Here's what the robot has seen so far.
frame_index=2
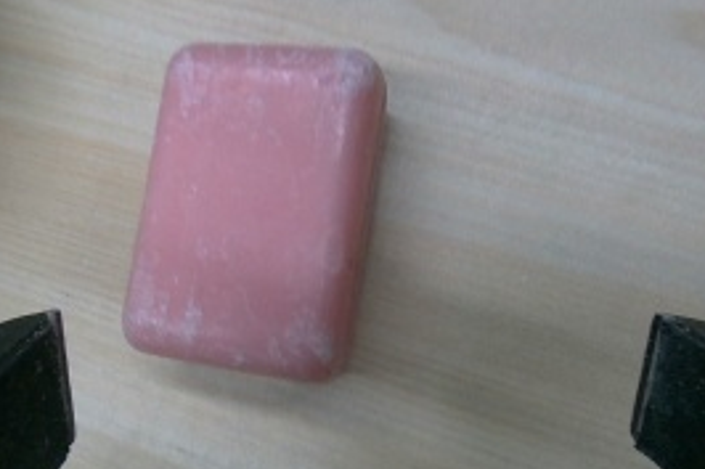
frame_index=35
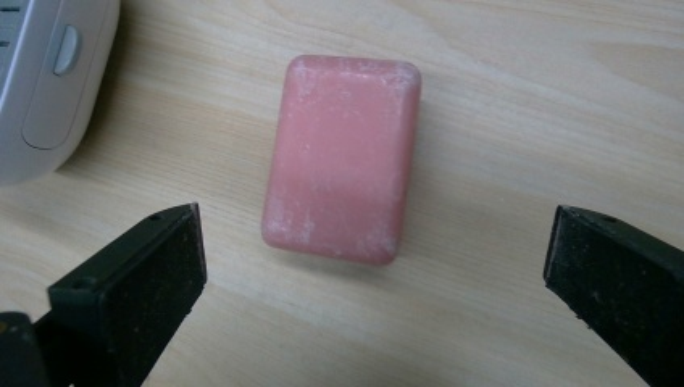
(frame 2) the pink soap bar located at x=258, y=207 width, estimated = 5.4 cm
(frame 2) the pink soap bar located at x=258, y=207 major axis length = 7.6 cm
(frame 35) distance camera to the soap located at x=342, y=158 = 13.0 cm
